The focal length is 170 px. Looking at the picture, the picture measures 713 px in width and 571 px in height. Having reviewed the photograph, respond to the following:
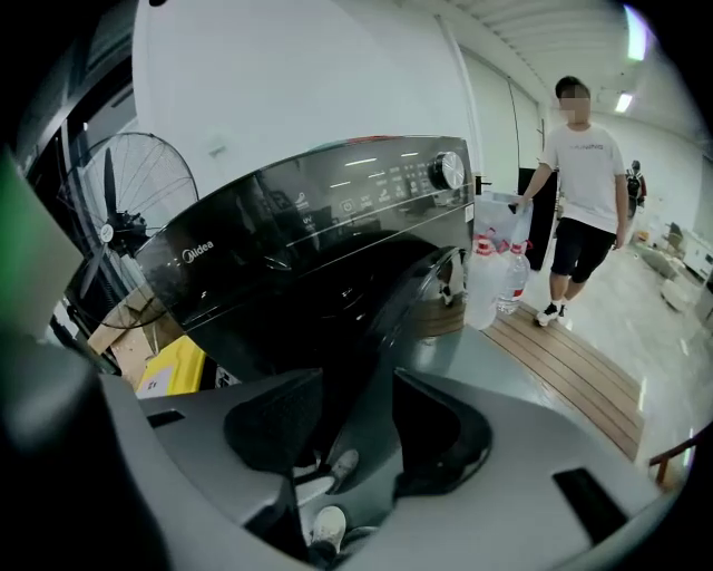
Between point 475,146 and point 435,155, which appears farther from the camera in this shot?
point 475,146

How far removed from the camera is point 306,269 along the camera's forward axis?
20.6 centimetres

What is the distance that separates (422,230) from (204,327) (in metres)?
0.362

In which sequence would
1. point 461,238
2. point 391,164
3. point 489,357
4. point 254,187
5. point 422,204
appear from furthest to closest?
point 489,357 → point 461,238 → point 422,204 → point 391,164 → point 254,187

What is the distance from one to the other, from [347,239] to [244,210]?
124 mm

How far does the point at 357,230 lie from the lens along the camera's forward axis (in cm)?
21.0

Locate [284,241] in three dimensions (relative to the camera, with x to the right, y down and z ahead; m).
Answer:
(-0.082, -0.053, 0.182)

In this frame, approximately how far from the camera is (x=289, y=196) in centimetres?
16.4

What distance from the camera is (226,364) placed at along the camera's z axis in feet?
0.733

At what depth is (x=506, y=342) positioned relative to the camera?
74.9 centimetres

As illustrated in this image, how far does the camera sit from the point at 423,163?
0.686 feet

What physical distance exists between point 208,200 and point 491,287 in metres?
1.019

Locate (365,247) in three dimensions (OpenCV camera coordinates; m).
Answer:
(0.014, -0.054, 0.226)

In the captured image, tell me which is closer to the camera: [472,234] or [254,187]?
[254,187]

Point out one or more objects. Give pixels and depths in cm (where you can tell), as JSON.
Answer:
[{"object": "fan", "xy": [135, 184]}, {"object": "control panel", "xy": [368, 202], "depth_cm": 20.0}]

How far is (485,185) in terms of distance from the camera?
1.201 m

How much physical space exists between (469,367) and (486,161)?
1.837 m

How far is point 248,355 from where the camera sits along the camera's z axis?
0.231 meters
